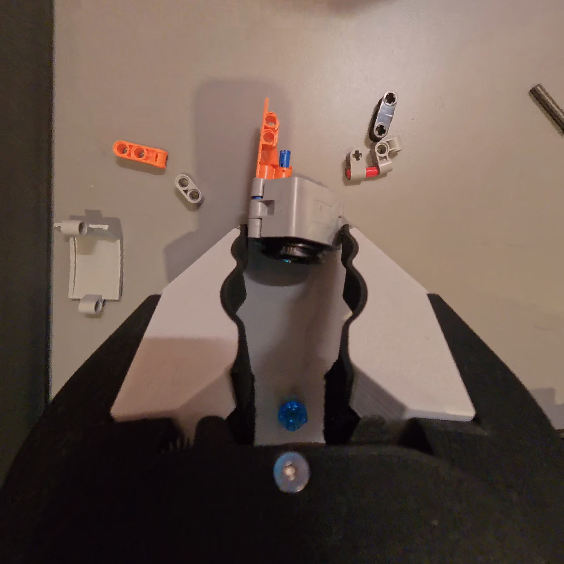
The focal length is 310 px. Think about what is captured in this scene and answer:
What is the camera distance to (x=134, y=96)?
0.489ft

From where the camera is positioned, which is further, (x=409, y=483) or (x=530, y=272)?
(x=530, y=272)

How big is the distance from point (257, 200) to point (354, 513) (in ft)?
0.366

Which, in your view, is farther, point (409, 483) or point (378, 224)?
point (378, 224)

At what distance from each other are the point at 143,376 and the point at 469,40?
0.687 feet

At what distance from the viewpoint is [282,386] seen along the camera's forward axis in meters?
0.177

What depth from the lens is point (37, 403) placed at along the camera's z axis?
0.165 metres

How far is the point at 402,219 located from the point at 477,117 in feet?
0.221

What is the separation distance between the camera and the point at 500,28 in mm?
147

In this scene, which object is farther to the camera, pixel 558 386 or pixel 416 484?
pixel 558 386

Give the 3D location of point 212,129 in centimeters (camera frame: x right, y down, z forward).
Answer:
(-3.5, -7.8, 15.3)

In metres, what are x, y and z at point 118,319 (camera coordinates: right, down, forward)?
(-0.085, 0.019, 0.168)

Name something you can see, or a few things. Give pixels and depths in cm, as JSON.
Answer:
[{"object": "grey block assembly", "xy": [297, 209], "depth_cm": 12.4}, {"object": "small grey link", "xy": [189, 188], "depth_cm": 15.0}, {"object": "orange beam", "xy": [268, 145], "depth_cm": 14.0}, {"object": "grey table", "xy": [445, 49], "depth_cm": 14.8}, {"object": "grey panel", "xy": [95, 262], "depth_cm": 16.0}, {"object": "dark axle", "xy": [552, 114], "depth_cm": 15.2}]

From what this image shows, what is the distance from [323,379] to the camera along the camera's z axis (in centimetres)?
17.8

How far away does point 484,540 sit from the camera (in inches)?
1.75

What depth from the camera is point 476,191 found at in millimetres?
161

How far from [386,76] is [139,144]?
0.131 meters

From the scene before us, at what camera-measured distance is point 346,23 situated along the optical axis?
0.145 meters
